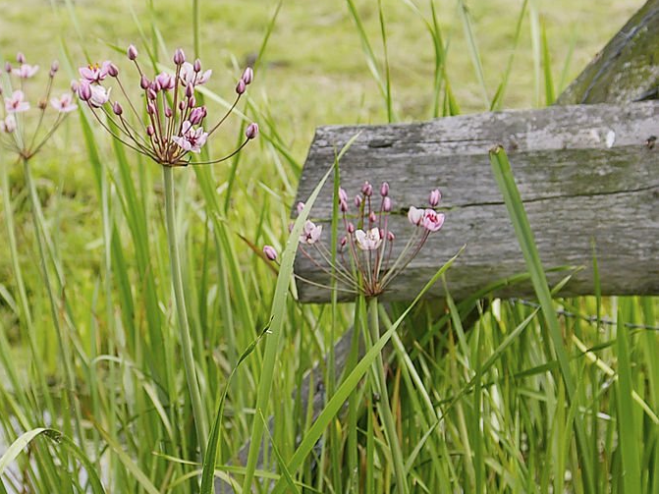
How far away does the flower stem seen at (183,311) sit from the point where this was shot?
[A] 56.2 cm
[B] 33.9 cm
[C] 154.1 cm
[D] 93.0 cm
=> [D]
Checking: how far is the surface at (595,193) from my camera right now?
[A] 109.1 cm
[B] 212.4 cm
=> [A]
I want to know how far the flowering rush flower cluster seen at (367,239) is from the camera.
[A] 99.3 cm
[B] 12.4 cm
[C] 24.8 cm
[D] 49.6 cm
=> [A]
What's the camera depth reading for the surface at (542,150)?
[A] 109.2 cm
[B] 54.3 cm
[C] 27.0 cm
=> [A]
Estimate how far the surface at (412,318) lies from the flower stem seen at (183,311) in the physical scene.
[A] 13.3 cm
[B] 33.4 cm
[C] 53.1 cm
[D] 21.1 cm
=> [B]
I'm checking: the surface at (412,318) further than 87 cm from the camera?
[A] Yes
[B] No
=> [A]
